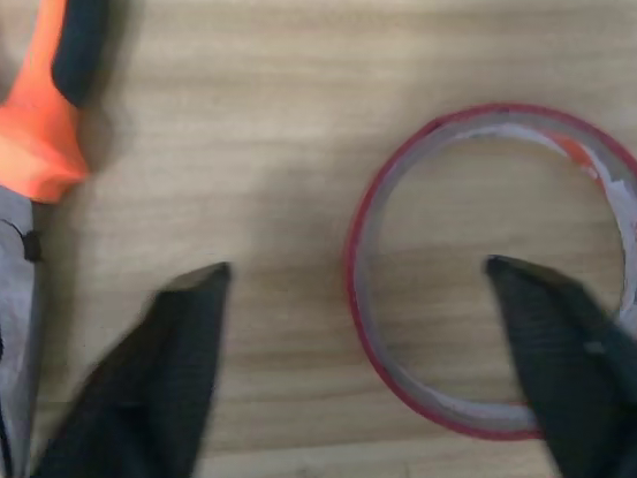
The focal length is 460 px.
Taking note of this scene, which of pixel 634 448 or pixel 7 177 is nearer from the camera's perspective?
pixel 634 448

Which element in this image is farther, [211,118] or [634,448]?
[211,118]

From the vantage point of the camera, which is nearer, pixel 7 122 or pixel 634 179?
pixel 7 122

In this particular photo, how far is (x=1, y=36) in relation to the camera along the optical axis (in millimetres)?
124

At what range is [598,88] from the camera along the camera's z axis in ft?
0.467

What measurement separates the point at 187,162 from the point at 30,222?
4.3 cm

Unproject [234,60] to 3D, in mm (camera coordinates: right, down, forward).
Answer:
(-25, -52, 133)

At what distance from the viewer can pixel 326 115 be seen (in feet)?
0.443

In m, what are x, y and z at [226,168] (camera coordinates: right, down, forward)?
(-0.027, -0.020, 0.132)

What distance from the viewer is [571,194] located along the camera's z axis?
14.1 centimetres

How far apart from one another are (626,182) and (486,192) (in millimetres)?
43

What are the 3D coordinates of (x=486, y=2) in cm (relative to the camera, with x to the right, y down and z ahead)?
(5.2, -7.3, 14.0)

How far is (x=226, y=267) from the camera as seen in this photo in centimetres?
10.0

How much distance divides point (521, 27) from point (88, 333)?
0.159m

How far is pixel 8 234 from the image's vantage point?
0.114 m

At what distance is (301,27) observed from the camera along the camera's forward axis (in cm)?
13.5

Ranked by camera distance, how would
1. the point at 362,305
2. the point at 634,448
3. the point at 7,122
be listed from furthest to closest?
the point at 362,305 → the point at 7,122 → the point at 634,448

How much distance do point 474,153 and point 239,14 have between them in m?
0.082

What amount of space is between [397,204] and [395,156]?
1.4cm

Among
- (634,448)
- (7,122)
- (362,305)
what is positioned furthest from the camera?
(362,305)

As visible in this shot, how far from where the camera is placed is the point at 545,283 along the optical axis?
3.25 inches

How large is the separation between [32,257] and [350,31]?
0.109 metres

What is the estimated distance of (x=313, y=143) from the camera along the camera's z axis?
0.135 metres
